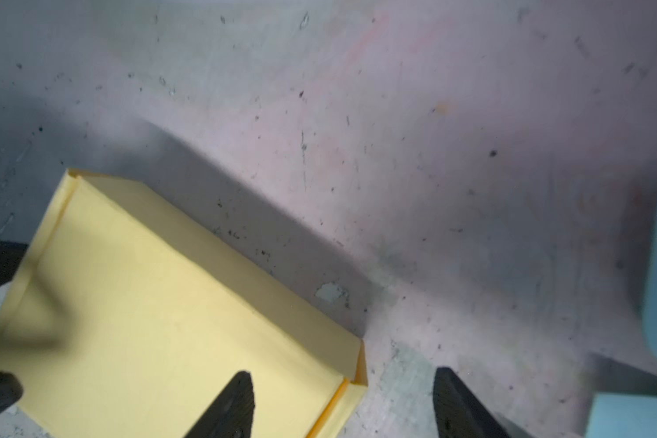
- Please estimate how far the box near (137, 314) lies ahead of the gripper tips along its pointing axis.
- 3.6 cm
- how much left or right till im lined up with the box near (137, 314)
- left 8.6 cm
